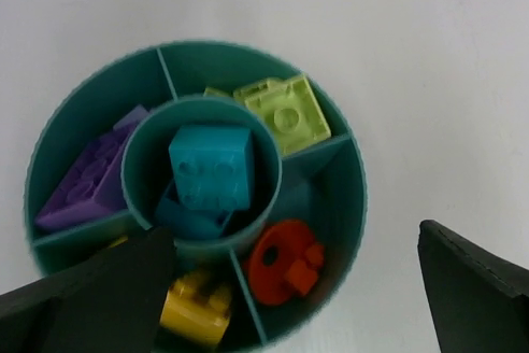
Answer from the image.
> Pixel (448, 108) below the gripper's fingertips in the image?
No.
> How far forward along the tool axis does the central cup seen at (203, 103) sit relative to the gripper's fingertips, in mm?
Approx. 58 millimetres.
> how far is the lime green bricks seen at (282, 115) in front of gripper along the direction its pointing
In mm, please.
Around 73 millimetres forward.
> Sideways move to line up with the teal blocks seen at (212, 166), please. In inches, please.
Just about 1.4 inches to the left.
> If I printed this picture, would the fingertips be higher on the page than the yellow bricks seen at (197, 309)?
Yes.
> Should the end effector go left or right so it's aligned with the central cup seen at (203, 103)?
From what I can see, left.
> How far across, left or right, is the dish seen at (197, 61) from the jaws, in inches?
Best guess: 2.1 inches to the left.
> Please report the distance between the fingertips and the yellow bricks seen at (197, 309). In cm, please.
6.4 centimetres.
